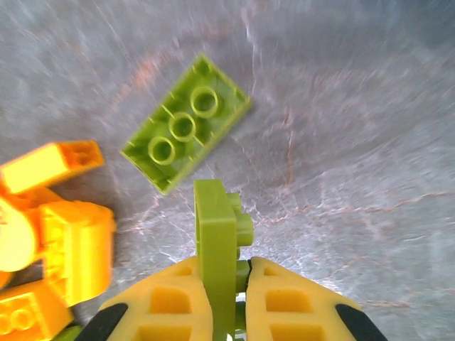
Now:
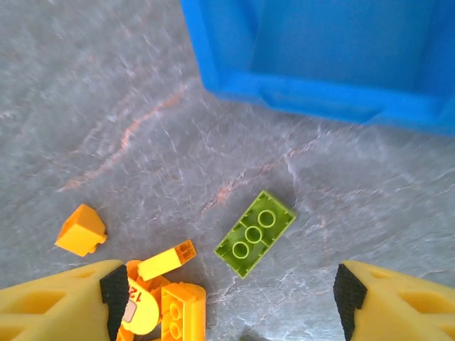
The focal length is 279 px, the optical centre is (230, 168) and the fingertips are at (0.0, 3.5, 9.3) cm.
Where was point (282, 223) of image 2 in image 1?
[227, 108]
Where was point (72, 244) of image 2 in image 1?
out of view
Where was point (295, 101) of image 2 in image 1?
out of view
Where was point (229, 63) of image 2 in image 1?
out of view
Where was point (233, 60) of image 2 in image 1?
out of view
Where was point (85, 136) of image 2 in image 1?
out of view
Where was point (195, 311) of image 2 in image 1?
[89, 239]
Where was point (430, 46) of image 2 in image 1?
out of view
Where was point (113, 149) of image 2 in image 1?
out of view
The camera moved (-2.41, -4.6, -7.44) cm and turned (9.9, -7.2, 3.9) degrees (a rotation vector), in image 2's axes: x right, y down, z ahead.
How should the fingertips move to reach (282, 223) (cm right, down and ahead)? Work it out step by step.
Same point in image 1: (227, 108)
Lens distortion: small
Corrected for the turn = (227, 108) rotated by (-9.9, 7.2, -3.9) degrees = (260, 156)
Parallax in y = 156 - 223 = -67 px
Pixels from centre = 156 - 168 = -12 px
Depth = (focal length × move down - pixels from centre × move ahead) / parallax = (279 × (-4.6) - (-12) × (-7.44)) / (-67) = (-1283.4 - 89.28) / (-67) = -1372.68 / (-67) = 20.5 cm
Right of the camera = (x - centre x) × depth / focal length = (282 - 230) × 20.5 / 279 = 3.8 cm
Down from the camera = (y - centre y) × depth / focal length = (223 - 168) × 20.5 / 279 = 4.0 cm
From the fingertips = (right, down, depth) - fingertips = (3.8, 4.0, 20.5) - (0.0, 3.5, 9.3) = (3.8, 0.5, 11.2) cm
Would the fingertips close on that exact spot? no
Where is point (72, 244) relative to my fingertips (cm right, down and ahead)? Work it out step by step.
Same point in image 1: out of view, so can't triangulate
Estimated depth ≈ 25.9 cm
Right of the camera = (x - centre x) × depth / focal length = (72 - 230) × 25.9 / 279 = -14.7 cm
Down from the camera = (y - centre y) × depth / focal length = (244 - 168) × 25.9 / 279 = 7.1 cm
From the fingertips = (right, down, depth) - fingertips = (-14.7, 7.1, 25.9) - (0.0, 3.5, 9.3) = (-14.7, 3.6, 16.6) cm
Would the fingertips close on that exact spot? no
